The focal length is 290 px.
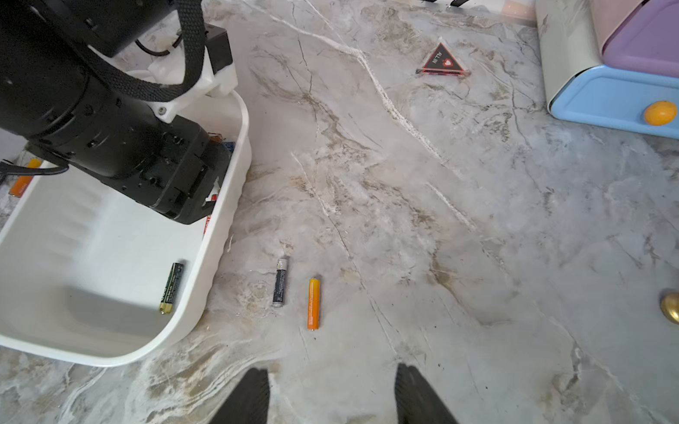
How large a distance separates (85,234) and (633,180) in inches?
23.51

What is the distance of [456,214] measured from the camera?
31.7 centimetres

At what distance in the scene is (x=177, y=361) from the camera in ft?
0.83

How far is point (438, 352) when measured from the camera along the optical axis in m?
0.26

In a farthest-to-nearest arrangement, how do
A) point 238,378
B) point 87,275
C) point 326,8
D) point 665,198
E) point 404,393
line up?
point 326,8
point 665,198
point 87,275
point 238,378
point 404,393

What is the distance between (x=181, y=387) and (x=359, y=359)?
156mm

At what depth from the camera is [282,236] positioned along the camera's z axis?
0.30m

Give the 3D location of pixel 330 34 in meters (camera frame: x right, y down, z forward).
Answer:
(-0.013, -0.233, 0.412)

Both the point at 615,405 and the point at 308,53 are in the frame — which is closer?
the point at 615,405

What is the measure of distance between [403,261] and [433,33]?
317mm

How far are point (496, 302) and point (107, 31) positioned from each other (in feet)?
1.12

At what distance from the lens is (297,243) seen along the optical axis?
29.8cm

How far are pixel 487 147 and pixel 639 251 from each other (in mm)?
181

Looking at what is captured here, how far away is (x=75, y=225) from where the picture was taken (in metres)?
0.28

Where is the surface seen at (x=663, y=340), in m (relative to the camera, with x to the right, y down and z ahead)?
(0.302, 0.112, 0.276)

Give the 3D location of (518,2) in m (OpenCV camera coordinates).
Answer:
(0.267, -0.293, 0.445)

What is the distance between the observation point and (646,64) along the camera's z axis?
0.942ft

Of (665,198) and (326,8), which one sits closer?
(665,198)

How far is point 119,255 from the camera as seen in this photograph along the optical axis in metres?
0.28

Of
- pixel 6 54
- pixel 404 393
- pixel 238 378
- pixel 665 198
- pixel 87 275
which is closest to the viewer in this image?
pixel 404 393

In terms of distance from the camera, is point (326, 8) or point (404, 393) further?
point (326, 8)

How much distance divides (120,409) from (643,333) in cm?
47.4

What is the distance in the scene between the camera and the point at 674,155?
13.95 inches
